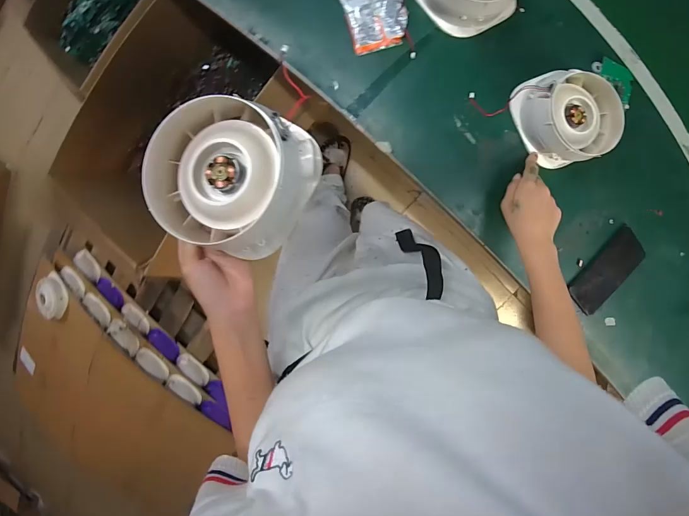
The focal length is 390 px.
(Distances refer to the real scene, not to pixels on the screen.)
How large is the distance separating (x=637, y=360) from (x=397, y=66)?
2.213 ft

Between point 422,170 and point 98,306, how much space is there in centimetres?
115.4

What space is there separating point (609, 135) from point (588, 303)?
10.94 inches

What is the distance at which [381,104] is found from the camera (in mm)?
505

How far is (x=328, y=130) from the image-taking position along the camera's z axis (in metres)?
1.13

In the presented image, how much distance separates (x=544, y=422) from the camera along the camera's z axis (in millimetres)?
164

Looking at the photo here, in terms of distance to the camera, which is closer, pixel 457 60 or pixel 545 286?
pixel 545 286

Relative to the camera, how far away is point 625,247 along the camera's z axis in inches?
20.45

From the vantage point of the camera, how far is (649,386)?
221mm

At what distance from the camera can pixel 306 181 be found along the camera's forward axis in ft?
1.12

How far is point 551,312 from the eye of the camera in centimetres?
39.1

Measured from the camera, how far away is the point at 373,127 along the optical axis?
0.51 metres

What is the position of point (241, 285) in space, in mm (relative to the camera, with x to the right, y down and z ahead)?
(-99, 25, 362)

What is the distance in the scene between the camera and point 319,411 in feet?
0.67

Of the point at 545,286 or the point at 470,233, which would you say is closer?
the point at 545,286

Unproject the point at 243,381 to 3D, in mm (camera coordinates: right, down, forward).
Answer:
(-102, 119, 361)

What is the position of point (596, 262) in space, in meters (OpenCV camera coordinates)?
(0.401, 0.002, 0.527)

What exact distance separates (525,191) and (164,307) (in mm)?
1232

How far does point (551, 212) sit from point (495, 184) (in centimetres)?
11.1

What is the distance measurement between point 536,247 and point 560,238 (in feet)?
0.49
